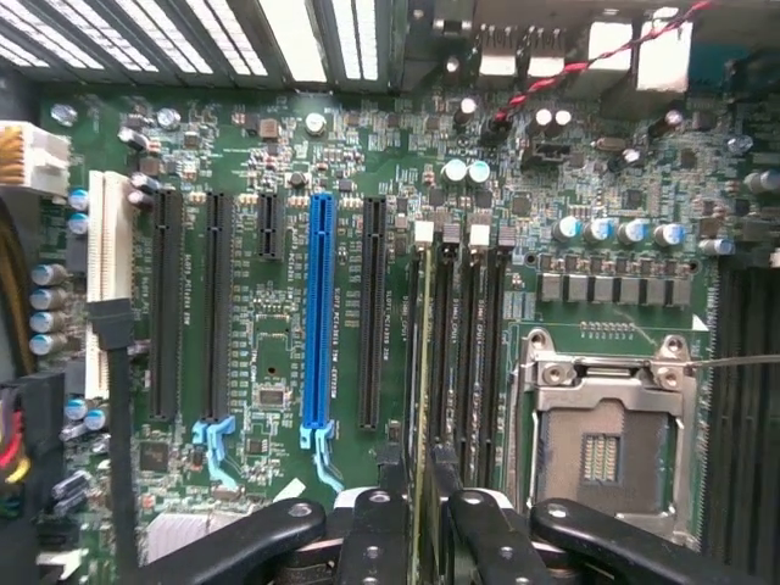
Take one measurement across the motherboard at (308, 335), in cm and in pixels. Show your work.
Real size ~ 27.2 cm
Edge pixels: (37, 335), (713, 335)
Size in pixels = 713 - 37 = 676 px
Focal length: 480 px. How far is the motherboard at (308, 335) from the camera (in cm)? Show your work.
Depth = focal length * real size / size in pixels = 480 * 27.2 / 676 = 19.3 cm
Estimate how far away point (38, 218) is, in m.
0.191
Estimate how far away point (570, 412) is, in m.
0.193
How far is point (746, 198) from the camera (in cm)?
19.4
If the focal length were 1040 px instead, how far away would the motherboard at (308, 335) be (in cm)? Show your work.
Depth = focal length * real size / size in pixels = 1040 * 27.2 / 676 = 41.8 cm
